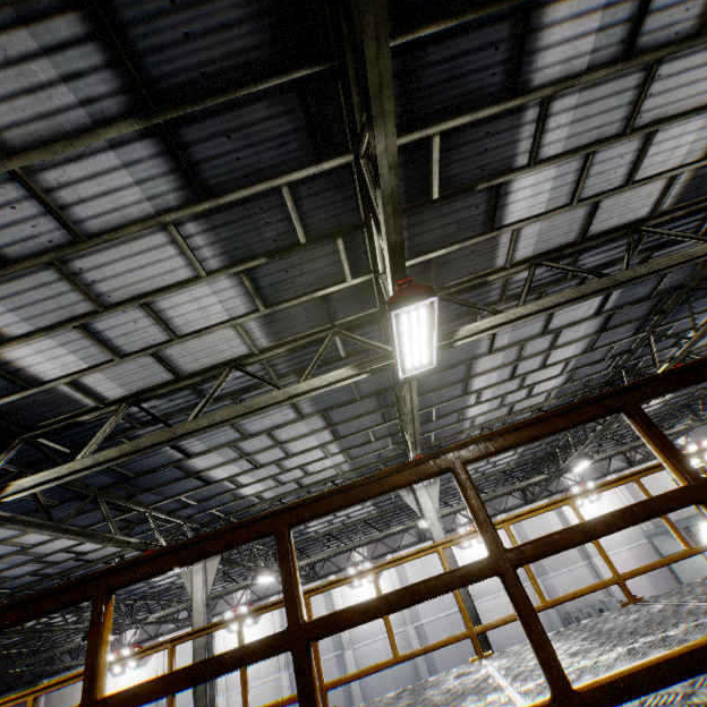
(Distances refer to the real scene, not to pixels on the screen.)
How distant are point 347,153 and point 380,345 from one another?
2.93m

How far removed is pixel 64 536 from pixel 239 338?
5.85m

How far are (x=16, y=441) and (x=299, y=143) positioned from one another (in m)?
6.84

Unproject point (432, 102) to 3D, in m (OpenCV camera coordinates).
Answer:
(0.88, -2.82, 4.06)

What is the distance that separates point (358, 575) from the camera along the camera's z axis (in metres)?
5.17

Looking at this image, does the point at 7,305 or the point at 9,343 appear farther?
the point at 9,343

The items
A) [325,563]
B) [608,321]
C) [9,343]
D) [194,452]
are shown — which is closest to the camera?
[9,343]

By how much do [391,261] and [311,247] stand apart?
4.83ft

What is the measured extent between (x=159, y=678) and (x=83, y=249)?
428 cm

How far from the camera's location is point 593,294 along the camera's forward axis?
5.95 meters

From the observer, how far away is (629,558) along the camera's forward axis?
2219cm

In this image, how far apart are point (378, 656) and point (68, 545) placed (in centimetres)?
1907

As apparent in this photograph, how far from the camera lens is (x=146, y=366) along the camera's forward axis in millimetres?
5999

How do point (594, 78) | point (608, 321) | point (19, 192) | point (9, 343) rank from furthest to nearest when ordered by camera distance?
point (608, 321) → point (9, 343) → point (594, 78) → point (19, 192)

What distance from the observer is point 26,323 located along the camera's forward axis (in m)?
4.76

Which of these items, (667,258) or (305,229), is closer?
(305,229)

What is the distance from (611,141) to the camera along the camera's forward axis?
16.6ft

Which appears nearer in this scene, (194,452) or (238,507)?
(194,452)

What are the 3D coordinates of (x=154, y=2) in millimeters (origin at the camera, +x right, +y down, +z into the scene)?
(-1596, -2814, 2870)

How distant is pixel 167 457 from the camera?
27.8 feet

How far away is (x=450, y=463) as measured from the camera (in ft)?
6.44

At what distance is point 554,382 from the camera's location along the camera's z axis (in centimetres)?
1177

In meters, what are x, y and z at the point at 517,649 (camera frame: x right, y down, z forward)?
(1.92, 3.48, 4.30)
